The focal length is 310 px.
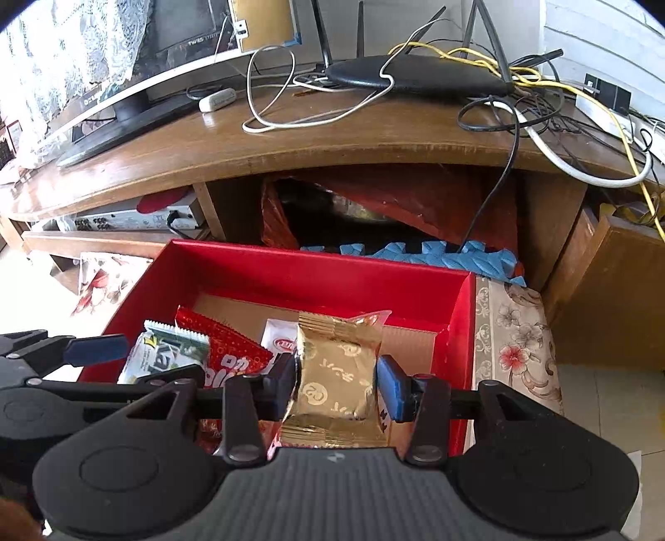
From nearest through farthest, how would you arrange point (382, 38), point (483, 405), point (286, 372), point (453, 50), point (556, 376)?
1. point (483, 405)
2. point (286, 372)
3. point (556, 376)
4. point (453, 50)
5. point (382, 38)

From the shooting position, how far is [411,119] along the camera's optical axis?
0.25 metres

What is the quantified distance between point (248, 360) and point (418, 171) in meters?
0.27

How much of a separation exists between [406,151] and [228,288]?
212 millimetres

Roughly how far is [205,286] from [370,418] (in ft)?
0.82

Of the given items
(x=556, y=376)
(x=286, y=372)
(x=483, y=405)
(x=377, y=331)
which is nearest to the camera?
(x=483, y=405)

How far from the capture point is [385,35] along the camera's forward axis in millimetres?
407

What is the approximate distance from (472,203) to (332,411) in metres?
0.33

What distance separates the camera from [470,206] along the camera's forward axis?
13.80 inches

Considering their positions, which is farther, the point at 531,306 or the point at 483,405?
the point at 531,306

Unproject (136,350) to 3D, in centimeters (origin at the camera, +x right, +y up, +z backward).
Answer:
(-13.4, -4.1, -17.6)

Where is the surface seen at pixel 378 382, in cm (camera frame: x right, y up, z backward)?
(1.9, -4.0, -12.9)

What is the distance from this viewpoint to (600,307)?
0.800 feet

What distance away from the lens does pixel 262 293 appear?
0.29m

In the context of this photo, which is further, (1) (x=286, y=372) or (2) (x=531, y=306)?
(2) (x=531, y=306)

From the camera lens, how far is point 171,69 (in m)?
0.36

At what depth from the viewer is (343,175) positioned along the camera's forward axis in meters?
0.34

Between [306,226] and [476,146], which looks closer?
[476,146]

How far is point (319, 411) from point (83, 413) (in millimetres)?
97

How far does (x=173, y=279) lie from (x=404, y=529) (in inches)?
12.13

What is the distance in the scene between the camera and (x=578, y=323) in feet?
0.90

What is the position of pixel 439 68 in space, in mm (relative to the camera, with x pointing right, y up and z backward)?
(131, 277, -302)

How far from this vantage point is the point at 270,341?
248 millimetres
